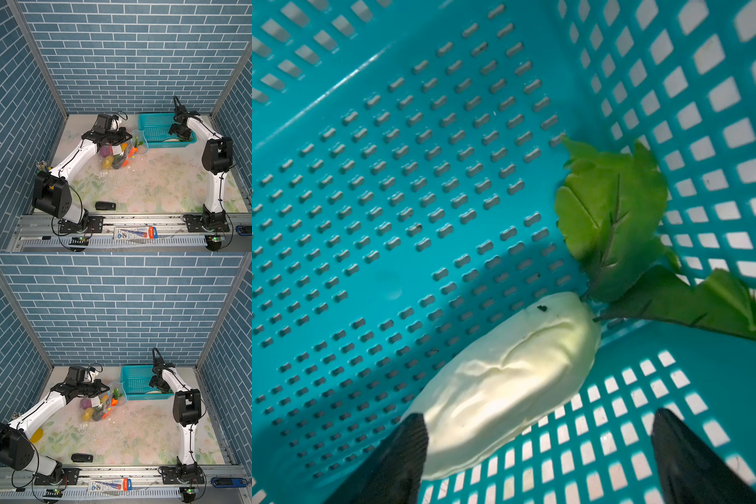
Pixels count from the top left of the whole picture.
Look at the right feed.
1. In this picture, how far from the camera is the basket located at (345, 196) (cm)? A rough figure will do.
17 cm.
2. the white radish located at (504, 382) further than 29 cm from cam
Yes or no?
No.
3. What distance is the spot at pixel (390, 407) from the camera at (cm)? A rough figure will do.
19 cm.
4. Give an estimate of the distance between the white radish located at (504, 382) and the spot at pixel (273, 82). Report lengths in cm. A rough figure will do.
17 cm.
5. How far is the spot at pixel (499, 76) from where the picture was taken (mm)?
149 mm.
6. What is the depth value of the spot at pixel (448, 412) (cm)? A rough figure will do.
13 cm.
